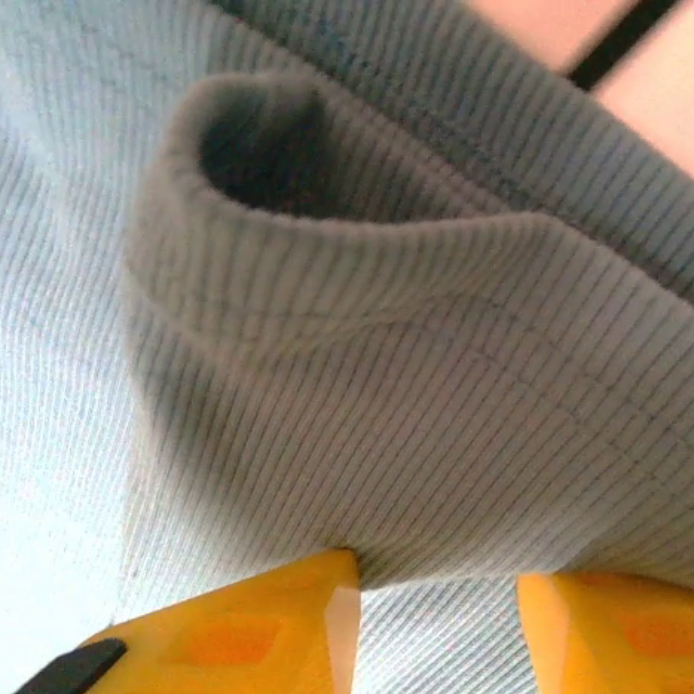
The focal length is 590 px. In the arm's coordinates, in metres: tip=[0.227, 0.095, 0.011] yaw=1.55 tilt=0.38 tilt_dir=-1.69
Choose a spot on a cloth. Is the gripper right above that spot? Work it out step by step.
Cloth: at (439, 330)
Going straight down, the gripper lands at: (449, 573)
Offset right in the image ~ 0.001 m
Offset up in the image ~ 0.044 m
Image right, in the arm's axes = (cos(yaw), sin(yaw)) = (cos(1.55), sin(1.55)) = (0.021, 1.000)
Image up, in the arm's axes = (-sin(yaw), cos(yaw)) = (-1.000, 0.021)
Move = offset right * image right + offset up * image up = 0.001 * (0.021, 1.000) + 0.044 * (-1.000, 0.021) = (-0.044, 0.002) m
Target = tip + move = (0.227, 0.095) + (-0.044, 0.002) = (0.183, 0.097) m
Length of the move = sqrt((-0.044)**2 + 0.002**2) = 0.044 m
Lined up (within 0.02 m)? 0.044 >= 0.02, so no
